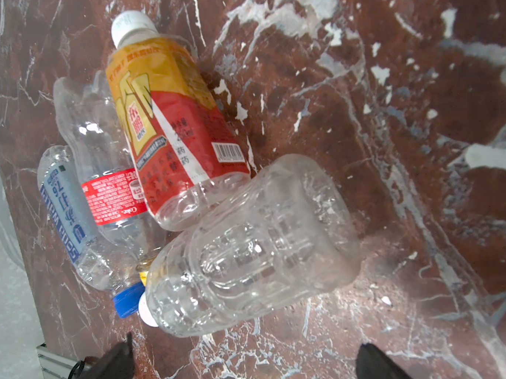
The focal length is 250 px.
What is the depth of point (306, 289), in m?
0.104
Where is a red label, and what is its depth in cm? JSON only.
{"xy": [114, 191], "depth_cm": 17.8}
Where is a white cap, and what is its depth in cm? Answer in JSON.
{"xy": [131, 20], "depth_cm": 16.0}
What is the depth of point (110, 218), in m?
0.182
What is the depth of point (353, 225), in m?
0.139
